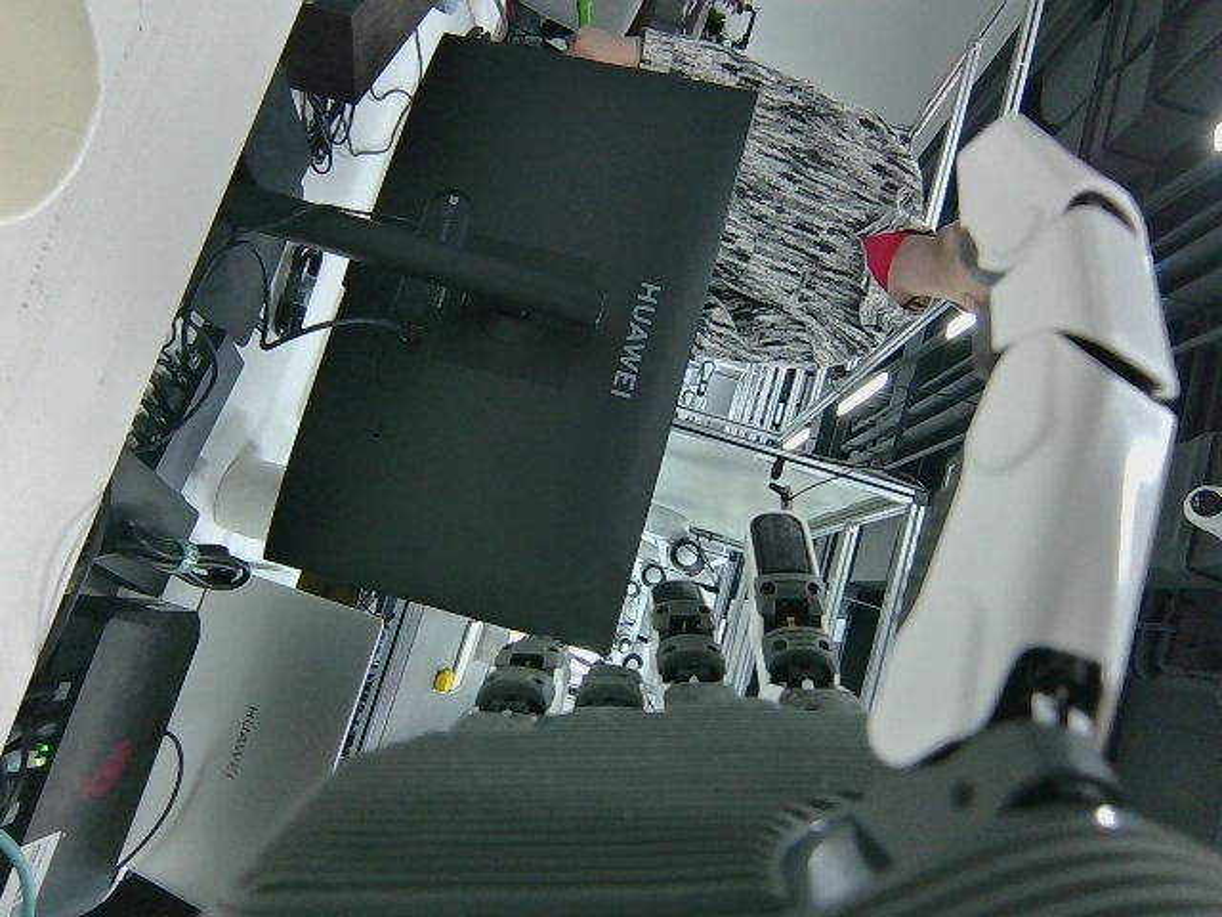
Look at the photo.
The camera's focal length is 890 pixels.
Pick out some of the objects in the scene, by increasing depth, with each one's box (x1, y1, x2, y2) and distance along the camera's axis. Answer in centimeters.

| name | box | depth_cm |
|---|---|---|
| black cable | [0, 728, 32, 818] | 61.1 |
| black cable | [107, 523, 250, 590] | 71.1 |
| black box | [283, 0, 433, 103] | 73.3 |
| black computer monitor | [267, 38, 754, 650] | 75.0 |
| black cable | [298, 94, 353, 174] | 84.9 |
| silver laptop | [128, 577, 382, 909] | 86.5 |

